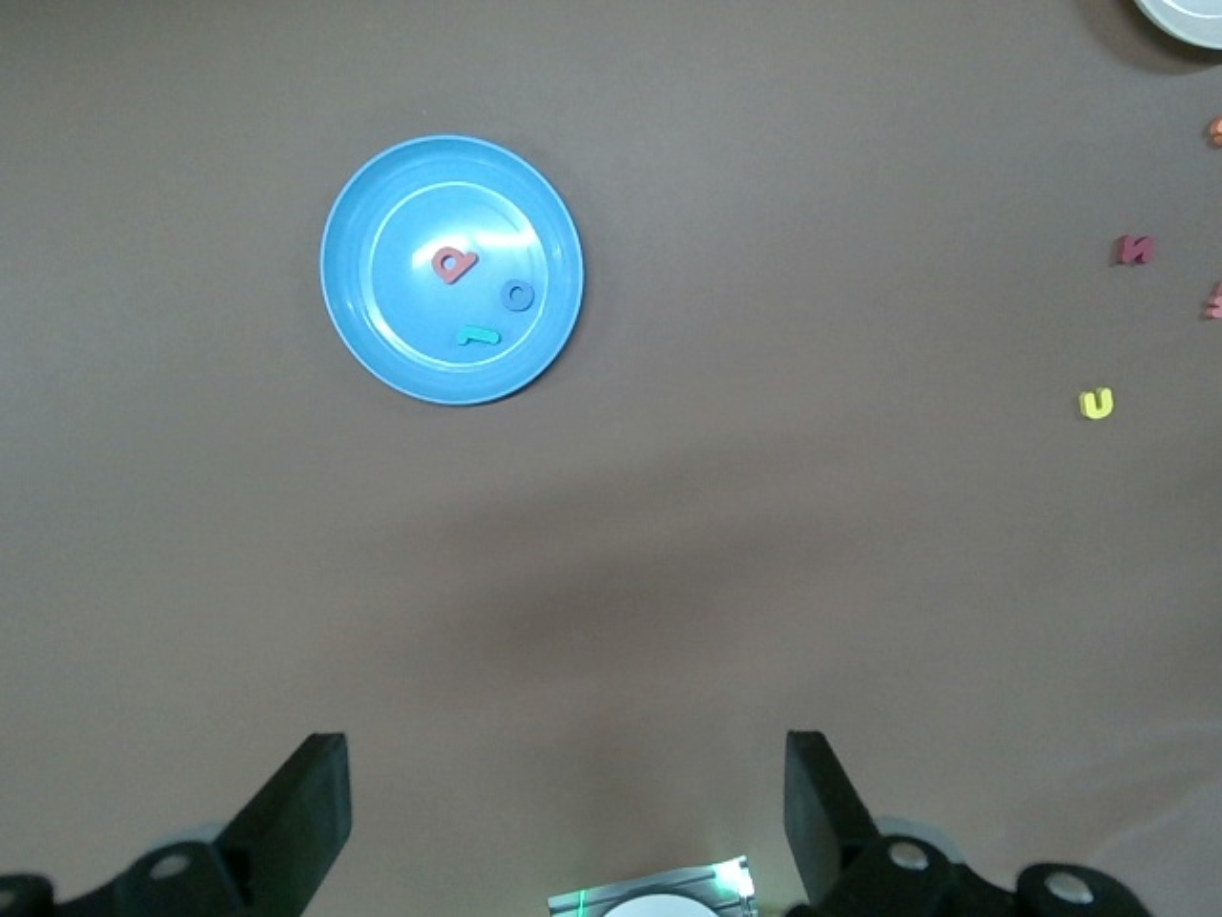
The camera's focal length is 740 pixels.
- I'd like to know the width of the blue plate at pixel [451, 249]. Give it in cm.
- 19.7 centimeters.
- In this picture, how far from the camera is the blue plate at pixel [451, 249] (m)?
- 0.571 meters.
